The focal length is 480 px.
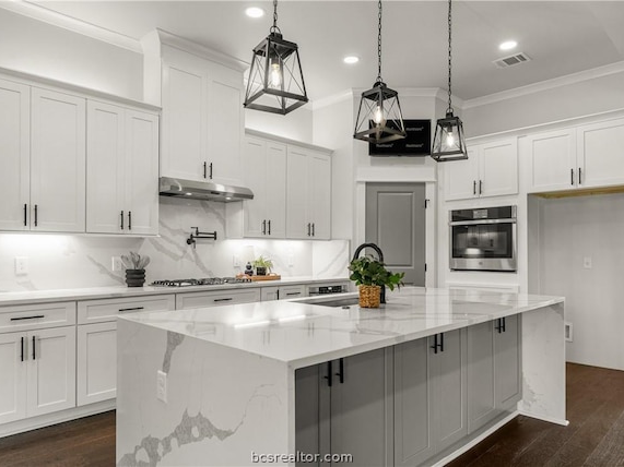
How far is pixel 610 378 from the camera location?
4535 mm

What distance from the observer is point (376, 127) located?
97.7 inches

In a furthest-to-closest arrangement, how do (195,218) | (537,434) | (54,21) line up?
1. (195,218)
2. (54,21)
3. (537,434)

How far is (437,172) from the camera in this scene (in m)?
5.61

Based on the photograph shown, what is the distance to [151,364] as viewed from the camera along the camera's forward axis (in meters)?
2.02

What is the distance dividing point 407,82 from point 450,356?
3.56 metres

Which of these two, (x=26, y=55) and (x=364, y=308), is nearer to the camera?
(x=364, y=308)

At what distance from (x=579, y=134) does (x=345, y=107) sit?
8.11ft

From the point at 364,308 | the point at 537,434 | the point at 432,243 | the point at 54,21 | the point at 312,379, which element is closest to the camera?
the point at 312,379

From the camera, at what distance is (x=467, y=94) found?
5694mm

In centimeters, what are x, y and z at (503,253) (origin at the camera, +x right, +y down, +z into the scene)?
(199, 21, 503)

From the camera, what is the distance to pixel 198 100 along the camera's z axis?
14.2 feet

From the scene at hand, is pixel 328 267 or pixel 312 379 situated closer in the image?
pixel 312 379

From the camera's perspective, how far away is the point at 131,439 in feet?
7.06

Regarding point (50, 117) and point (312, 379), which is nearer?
point (312, 379)

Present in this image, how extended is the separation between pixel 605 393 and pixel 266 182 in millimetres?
3632

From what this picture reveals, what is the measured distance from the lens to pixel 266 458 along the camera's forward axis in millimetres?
1443

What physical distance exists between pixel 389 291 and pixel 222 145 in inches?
85.0

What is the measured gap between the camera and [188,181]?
4.15m

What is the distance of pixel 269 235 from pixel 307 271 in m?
1.04

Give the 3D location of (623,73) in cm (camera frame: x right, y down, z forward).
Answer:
(309, -159, 481)

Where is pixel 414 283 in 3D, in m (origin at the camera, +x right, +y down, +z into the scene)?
(1.19, 0.58, 5.56)

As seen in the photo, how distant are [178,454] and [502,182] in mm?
4334
